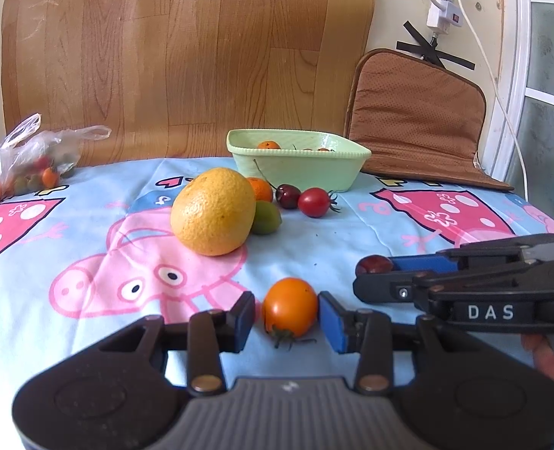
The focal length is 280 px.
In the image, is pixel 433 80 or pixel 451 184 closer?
pixel 451 184

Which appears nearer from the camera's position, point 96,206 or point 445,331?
point 445,331

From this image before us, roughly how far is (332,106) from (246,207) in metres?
0.394

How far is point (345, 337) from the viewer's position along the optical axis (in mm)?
99

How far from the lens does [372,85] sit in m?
0.475

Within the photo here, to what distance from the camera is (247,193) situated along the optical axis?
0.666 ft

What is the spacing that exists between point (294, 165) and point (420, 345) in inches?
9.90

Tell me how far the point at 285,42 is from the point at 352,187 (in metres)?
0.286

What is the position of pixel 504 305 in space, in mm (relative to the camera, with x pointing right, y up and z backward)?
(89, -32, -82)

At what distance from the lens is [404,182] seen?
1.315 feet

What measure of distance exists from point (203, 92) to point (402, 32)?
0.413 meters

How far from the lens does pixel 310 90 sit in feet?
1.581

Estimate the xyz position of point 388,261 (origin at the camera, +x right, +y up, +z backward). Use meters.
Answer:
(0.075, -0.025, -0.181)

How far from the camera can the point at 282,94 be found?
0.479 m

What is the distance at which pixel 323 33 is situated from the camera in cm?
41.2

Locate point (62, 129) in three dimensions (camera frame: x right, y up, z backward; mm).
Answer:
(-433, 194, -425)

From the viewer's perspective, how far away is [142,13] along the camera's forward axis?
0.346 meters

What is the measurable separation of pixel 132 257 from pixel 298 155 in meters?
0.191

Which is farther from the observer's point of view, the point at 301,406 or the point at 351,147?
the point at 351,147

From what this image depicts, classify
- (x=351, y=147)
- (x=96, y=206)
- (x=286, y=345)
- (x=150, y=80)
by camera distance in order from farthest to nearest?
(x=150, y=80) > (x=351, y=147) > (x=96, y=206) > (x=286, y=345)

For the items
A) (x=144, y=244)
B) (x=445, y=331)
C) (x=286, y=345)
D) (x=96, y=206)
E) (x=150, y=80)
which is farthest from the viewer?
(x=150, y=80)

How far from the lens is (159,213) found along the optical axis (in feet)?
0.869

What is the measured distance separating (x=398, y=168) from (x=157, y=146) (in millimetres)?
425
